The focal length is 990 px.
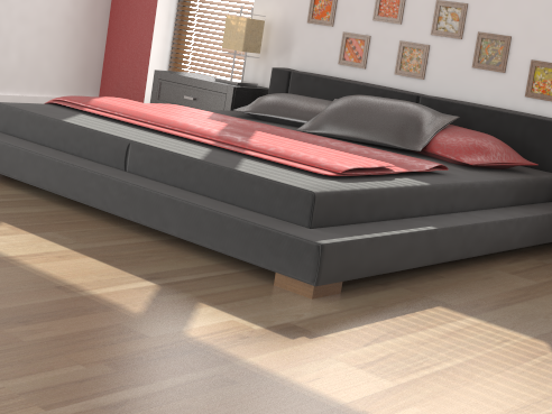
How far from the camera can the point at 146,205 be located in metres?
3.62

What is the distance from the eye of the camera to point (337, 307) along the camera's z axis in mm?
3147

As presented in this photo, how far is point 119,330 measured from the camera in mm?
2627

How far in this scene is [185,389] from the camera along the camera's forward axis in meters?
2.30

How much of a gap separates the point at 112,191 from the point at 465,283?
1357mm

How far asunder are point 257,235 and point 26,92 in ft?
13.9

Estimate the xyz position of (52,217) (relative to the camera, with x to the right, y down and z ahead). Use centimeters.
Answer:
(-85, 4, 377)

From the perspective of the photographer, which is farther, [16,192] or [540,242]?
[540,242]

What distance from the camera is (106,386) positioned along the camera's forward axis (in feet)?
7.37

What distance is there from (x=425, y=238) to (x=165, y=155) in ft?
3.35

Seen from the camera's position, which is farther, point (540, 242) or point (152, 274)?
point (540, 242)

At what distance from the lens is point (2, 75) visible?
22.5 ft

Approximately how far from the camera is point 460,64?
551cm

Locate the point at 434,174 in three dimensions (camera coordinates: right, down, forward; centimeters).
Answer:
(68, -14, 426)

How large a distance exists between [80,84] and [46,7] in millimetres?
670

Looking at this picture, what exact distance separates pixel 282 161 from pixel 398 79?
216 centimetres

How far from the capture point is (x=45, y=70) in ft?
23.4

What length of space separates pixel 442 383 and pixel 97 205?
169 centimetres

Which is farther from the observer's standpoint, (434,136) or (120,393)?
(434,136)

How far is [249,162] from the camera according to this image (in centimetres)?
379

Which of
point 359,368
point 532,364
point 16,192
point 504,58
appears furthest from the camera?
point 504,58

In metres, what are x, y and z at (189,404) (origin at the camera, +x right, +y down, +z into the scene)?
(-0.19, 0.43, 2.22)

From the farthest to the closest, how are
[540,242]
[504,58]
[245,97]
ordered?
[245,97], [504,58], [540,242]
